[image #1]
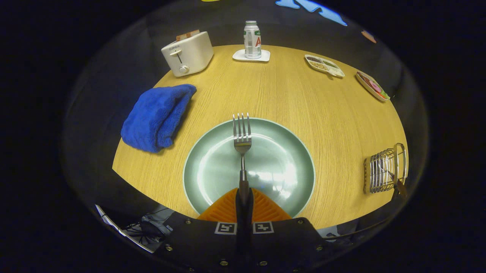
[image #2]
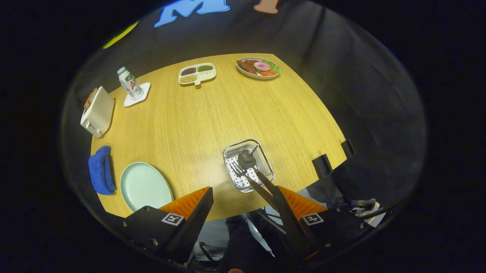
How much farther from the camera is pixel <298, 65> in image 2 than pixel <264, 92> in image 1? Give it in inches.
16.5
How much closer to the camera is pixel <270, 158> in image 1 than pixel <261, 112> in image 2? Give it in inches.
7.5
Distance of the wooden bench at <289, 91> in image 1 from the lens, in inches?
10.6
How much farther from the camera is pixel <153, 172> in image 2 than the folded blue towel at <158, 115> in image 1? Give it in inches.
3.2
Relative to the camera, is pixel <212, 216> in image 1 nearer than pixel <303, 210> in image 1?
yes
